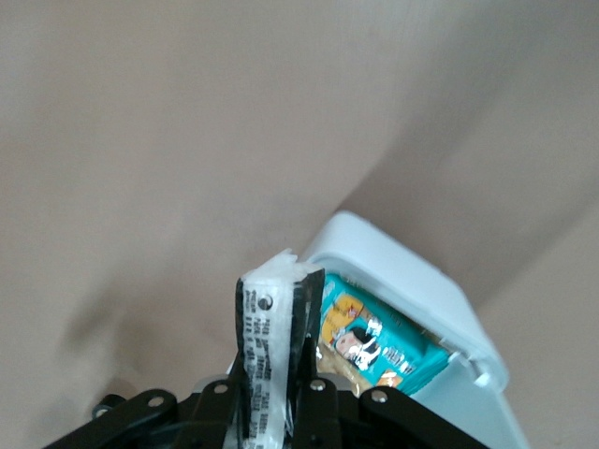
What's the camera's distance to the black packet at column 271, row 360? 119 millimeters
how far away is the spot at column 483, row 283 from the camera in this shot 325 millimeters
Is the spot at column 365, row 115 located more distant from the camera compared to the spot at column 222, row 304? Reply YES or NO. NO
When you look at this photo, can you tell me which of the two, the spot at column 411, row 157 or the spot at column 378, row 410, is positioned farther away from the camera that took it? the spot at column 411, row 157
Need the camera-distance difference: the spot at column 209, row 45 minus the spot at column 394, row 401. 193 millimeters
